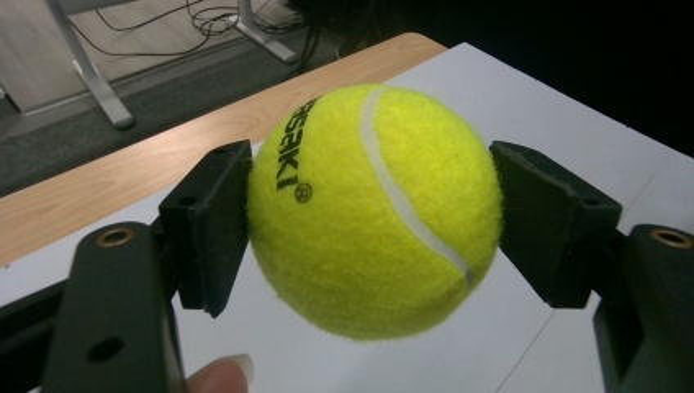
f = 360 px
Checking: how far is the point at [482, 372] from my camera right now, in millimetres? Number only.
243

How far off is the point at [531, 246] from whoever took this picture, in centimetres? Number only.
8.6

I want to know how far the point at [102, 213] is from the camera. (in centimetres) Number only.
32.7

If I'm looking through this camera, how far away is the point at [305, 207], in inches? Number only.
2.6

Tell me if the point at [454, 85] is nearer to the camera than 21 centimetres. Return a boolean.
False

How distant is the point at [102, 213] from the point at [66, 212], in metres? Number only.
0.032

